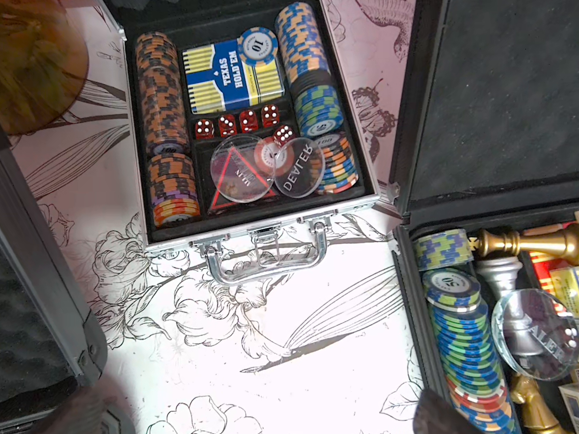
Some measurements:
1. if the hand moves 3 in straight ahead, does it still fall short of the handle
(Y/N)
Y.
